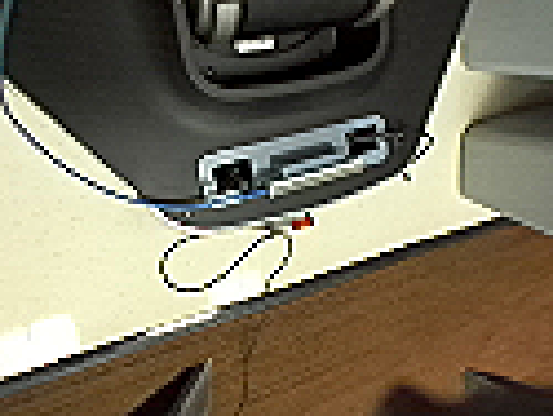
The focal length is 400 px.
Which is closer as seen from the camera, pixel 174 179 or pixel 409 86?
pixel 174 179

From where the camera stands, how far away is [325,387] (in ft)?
3.414

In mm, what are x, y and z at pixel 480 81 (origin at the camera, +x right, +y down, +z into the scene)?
(483, -300, 961)

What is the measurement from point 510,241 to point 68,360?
1164 millimetres

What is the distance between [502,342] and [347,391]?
590 mm

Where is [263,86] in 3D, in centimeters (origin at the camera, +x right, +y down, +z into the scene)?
(-1.3, -11.4, 37.4)

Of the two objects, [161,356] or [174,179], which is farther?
[161,356]

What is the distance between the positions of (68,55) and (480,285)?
1189 millimetres

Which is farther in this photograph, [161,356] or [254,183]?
[161,356]

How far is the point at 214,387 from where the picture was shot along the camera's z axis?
88.7cm

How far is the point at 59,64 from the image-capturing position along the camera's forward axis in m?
0.330

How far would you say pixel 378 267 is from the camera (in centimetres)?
101.2

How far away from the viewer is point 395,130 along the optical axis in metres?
0.472

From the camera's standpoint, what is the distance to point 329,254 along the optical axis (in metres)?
0.934

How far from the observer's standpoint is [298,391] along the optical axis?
1.006 meters

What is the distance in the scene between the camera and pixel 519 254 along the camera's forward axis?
1.205 meters

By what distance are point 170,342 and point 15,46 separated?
64.5 centimetres

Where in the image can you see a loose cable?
(236, 263)
